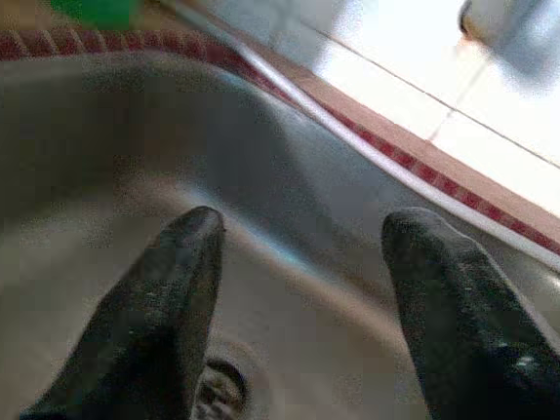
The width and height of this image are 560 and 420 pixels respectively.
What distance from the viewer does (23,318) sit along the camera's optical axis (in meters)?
0.26

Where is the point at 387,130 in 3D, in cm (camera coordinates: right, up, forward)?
(9.5, 7.1, 35.0)

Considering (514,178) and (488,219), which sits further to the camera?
(514,178)

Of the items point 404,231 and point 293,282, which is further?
point 293,282

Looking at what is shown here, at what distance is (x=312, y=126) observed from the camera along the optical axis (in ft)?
1.04

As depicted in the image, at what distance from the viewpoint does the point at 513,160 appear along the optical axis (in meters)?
0.35

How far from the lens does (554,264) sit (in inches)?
10.78

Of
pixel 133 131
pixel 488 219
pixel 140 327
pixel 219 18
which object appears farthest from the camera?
pixel 219 18

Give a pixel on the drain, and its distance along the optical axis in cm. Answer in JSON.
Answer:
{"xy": [214, 398], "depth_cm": 27.2}

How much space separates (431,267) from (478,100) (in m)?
0.32

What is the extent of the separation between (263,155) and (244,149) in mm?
19

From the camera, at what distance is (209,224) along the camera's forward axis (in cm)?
8.8

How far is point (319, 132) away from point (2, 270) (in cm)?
24.8

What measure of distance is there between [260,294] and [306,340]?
0.179ft

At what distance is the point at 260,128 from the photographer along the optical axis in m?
0.34

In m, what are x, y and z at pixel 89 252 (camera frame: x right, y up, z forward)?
(-0.150, -0.034, 0.306)

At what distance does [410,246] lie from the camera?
0.09 meters

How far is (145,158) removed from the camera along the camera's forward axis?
1.135ft
